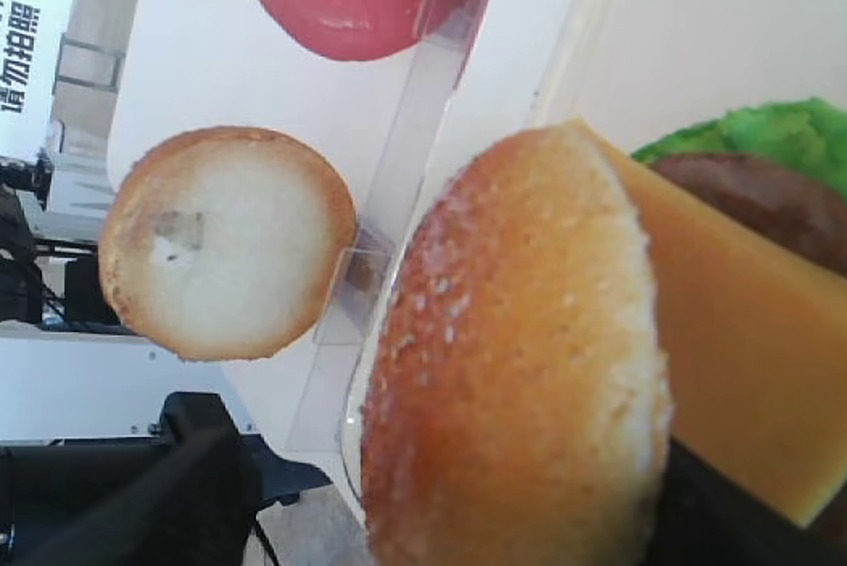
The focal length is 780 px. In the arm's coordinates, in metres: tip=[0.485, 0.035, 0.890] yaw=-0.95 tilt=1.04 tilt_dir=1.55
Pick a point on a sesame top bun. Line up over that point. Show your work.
Sesame top bun: pixel (516, 394)
Going straight down, the gripper lands at: (774, 473)
Offset right in the image ≈ 0.029 m (measured parallel to the ground, though from here the point appears left of the landing spot)
Offset up in the image ≈ 0.011 m
Image right, in the arm's axes = (cos(yaw), sin(yaw)) = (cos(-0.95), sin(-0.95)) = (0.582, -0.813)
Image up, in the arm's axes = (-sin(yaw), cos(yaw)) = (0.813, 0.582)
Move = offset right · image right + offset up · image up = 0.029 · (0.582, -0.813) + 0.011 · (0.813, 0.582) = (0.026, -0.017) m
New position = tip + move = (0.485, 0.035) + (0.026, -0.017) = (0.511, 0.018) m
Distance to move = √(0.026² + (-0.017)²) = 0.031 m
Lined up before the move (within 0.02 m)? 0.031 ≥ 0.02, so no
